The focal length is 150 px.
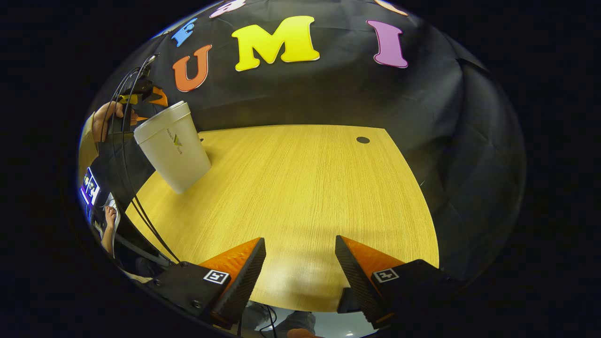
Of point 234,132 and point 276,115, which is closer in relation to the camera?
point 276,115

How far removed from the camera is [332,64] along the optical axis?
0.40 m

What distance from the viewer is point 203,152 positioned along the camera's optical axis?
436mm

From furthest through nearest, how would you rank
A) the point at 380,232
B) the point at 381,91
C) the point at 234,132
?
the point at 234,132, the point at 381,91, the point at 380,232

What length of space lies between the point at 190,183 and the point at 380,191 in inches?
23.34

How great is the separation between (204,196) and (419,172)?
1.03m

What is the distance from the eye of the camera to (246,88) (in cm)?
52.7

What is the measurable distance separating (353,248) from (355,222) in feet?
0.64

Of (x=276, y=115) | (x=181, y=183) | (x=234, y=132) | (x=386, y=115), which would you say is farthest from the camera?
(x=234, y=132)

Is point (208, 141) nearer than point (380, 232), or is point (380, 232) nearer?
point (380, 232)

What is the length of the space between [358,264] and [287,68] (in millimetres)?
655

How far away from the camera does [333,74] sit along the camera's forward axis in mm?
441

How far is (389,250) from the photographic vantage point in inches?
8.98

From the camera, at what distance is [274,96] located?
552 millimetres

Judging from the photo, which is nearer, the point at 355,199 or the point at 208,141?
the point at 355,199

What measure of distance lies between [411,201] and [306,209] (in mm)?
275

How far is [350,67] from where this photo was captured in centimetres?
40.2

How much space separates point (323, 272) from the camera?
0.22 meters

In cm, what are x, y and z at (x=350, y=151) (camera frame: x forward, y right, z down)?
(49.1, 16.6, -8.6)

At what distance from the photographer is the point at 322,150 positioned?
50.5 cm

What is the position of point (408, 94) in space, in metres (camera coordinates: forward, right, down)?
(0.416, 0.447, -0.373)

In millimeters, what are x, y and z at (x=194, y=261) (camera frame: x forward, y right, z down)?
(224, -253, 235)

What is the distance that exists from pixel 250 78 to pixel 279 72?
0.13 metres
